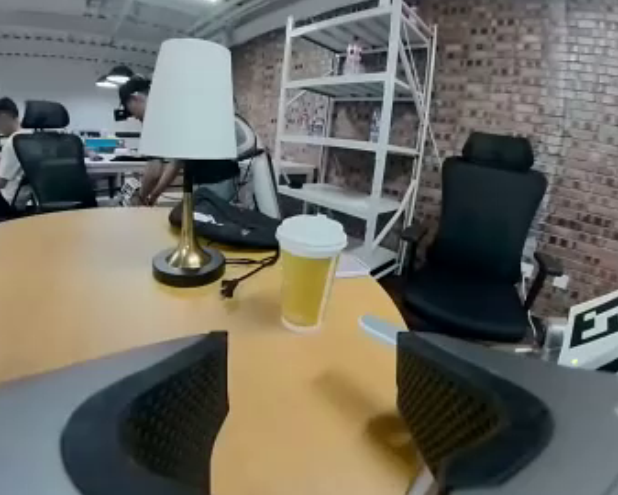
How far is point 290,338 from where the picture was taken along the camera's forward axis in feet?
1.131

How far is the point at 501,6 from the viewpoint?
116.8cm

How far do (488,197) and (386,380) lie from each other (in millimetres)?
1207

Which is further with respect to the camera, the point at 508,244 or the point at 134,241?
the point at 508,244

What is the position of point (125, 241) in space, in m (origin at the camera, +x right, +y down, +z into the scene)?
(-0.403, -0.004, 0.545)

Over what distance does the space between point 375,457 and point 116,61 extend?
630.5 centimetres

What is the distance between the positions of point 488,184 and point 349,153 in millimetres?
1386

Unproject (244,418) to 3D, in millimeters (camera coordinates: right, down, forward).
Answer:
(-56, 155, 230)

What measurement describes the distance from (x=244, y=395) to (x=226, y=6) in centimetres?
367.3

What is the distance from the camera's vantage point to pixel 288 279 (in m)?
0.336

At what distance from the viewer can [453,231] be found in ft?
4.125

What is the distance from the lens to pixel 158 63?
12.34 inches

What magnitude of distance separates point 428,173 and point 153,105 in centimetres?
193.2

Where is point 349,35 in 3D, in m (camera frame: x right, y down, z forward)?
(0.295, -1.510, 1.618)

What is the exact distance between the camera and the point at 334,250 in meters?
0.317

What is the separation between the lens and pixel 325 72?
2297 mm

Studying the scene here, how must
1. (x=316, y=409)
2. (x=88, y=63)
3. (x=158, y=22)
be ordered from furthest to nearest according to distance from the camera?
(x=88, y=63) → (x=158, y=22) → (x=316, y=409)

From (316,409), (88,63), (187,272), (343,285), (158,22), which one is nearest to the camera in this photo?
(316,409)

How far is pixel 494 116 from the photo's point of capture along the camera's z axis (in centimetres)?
145.2

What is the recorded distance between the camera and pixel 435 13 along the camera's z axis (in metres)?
1.477

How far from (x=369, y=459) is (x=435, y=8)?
2451 millimetres

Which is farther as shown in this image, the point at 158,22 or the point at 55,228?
the point at 158,22

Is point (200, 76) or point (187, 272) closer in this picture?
point (200, 76)
